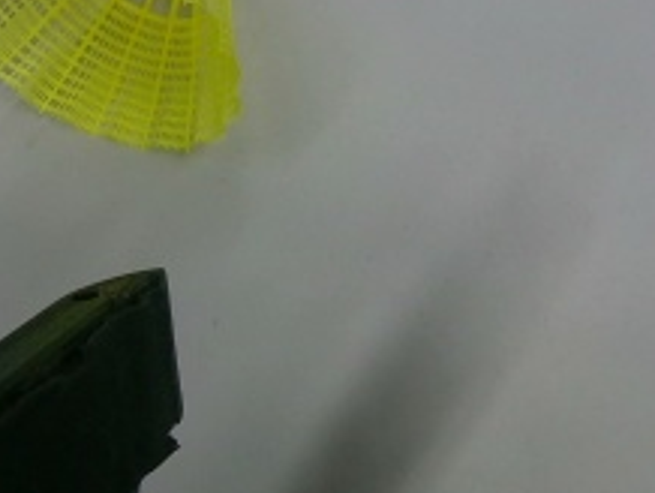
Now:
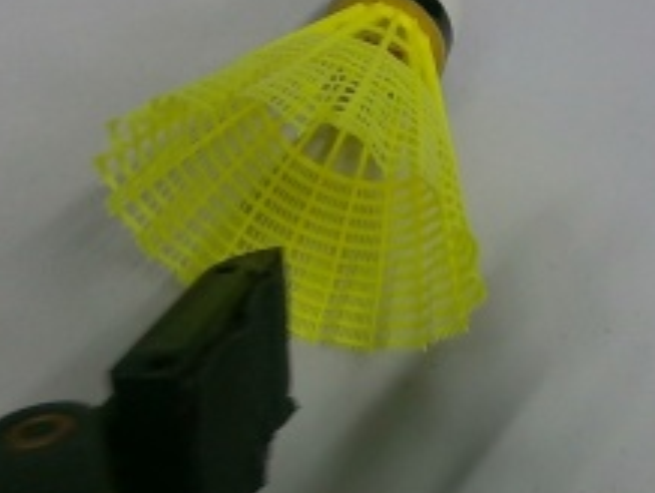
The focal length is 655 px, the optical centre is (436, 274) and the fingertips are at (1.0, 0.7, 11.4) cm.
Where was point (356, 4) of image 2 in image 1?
out of view
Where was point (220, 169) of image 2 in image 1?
[47, 6]
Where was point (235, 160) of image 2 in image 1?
out of view
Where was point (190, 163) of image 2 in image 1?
out of view
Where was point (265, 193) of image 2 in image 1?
[93, 30]
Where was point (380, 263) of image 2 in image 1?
[191, 81]
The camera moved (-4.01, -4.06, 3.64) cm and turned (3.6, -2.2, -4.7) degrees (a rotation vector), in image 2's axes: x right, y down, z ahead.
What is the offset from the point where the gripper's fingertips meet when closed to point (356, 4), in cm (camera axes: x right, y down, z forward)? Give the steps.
In image 1: out of view, so can't triangulate
Estimated depth ~ 12.0 cm
Right of the camera = (x - centre x) * depth / focal length = (356 - 436) * 12.0 / 655 = -1.5 cm
Down from the camera = (y - centre y) * depth / focal length = (4 - 274) * 12.0 / 655 = -4.9 cm
From the fingertips = (right, down, depth) - fingertips = (-1.5, -4.9, 12.0) - (1.0, 0.7, 11.4) = (-2.5, -5.6, 0.6) cm
Would the fingertips close on that exact spot? no
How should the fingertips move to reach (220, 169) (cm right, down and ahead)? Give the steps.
In image 1: (47, 6)
Lens distortion: small
Corrected for the turn = (47, 6) rotated by (-3.6, 2.2, 4.7) degrees = (109, 30)
Parallax in y = 30 - 169 = -139 px
Pixels from centre = 30 - 274 = -244 px
Depth = (focal length * move down - pixels from centre * move ahead) / parallax = (655 * (-4.06) - (-244) * 3.64) / (-139) = (-2659.3 - (-888.16)) / (-139) = -1771.14 / (-139) = 12.7 cm
Right of the camera = (x - centre x) * depth / focal length = (220 - 436) * 12.7 / 655 = -4.2 cm
Down from the camera = (y - centre y) * depth / focal length = (169 - 274) * 12.7 / 655 = -2.0 cm
From the fingertips = (right, down, depth) - fingertips = (-4.2, -2.0, 12.7) - (1.0, 0.7, 11.4) = (-5.2, -2.7, 1.3) cm
Would the fingertips close on that exact spot? no
